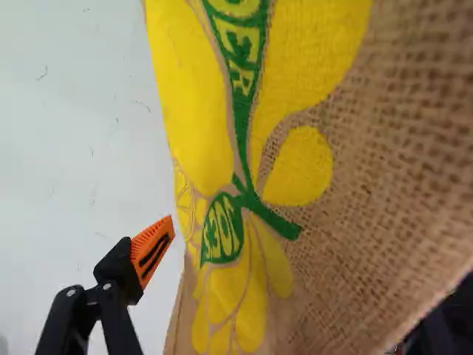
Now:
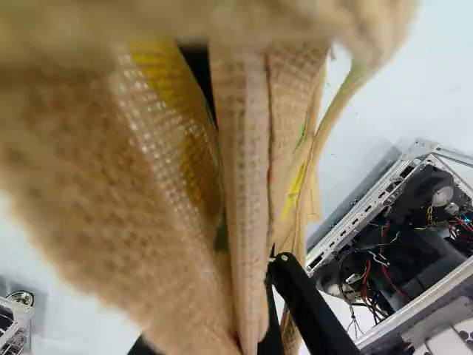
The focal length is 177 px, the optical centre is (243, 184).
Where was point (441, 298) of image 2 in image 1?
out of view
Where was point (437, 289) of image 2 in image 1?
out of view
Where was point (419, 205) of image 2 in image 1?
out of view
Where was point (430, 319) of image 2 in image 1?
out of view
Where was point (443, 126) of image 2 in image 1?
out of view
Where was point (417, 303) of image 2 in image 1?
out of view
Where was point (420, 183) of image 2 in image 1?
out of view
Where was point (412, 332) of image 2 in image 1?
out of view
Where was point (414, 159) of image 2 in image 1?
out of view
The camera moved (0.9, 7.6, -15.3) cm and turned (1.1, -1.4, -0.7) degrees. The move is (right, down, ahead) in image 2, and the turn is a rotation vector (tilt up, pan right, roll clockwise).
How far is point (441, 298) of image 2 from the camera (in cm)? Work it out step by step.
Same point in image 1: out of view, so can't triangulate
Depth by eye: about 28.8 cm
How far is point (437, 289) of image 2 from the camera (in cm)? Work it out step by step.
Same point in image 1: out of view, so can't triangulate
Depth by eye: about 29.5 cm
